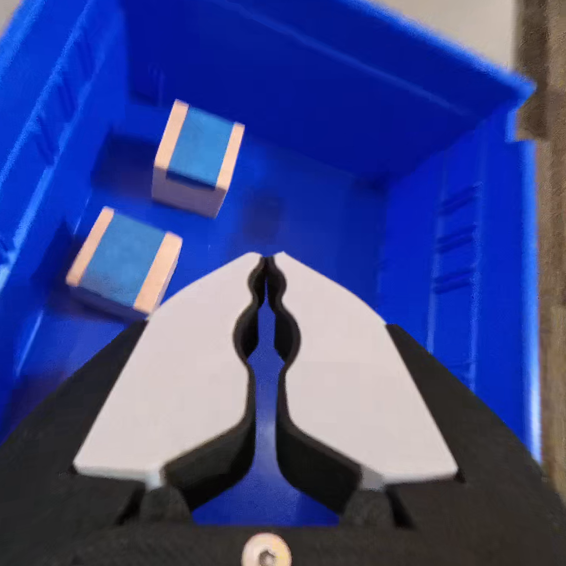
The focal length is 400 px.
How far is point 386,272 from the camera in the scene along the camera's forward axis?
0.865 ft

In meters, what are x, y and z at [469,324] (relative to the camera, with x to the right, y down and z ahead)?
(0.085, 0.020, 0.190)

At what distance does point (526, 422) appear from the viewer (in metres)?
0.153

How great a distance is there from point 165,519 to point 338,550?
0.080 ft

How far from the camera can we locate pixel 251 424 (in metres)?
0.074

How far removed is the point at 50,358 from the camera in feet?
0.637

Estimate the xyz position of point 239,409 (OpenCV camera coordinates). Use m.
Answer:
(-0.008, 0.024, 0.074)

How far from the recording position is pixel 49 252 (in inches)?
7.35

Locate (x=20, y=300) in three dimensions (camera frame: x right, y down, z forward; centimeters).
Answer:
(-11.4, 0.8, 17.0)

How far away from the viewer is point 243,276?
4.49 inches

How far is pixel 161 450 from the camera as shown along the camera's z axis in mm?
67

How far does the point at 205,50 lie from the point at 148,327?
0.179 m

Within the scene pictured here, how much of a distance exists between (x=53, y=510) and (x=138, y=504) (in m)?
0.012

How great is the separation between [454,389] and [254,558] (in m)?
0.050

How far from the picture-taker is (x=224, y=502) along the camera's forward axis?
8.02 inches

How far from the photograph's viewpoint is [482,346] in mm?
182

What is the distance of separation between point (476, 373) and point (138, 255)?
0.159 m
